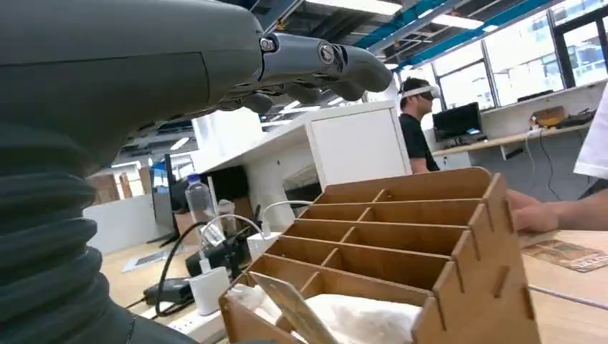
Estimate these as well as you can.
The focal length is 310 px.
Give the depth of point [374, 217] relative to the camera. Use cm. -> 26.3
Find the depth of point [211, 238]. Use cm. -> 39.7
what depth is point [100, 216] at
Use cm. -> 134.2
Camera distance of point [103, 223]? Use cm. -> 134.1
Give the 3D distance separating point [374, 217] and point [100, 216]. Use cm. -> 143.7
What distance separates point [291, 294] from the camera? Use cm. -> 13.9
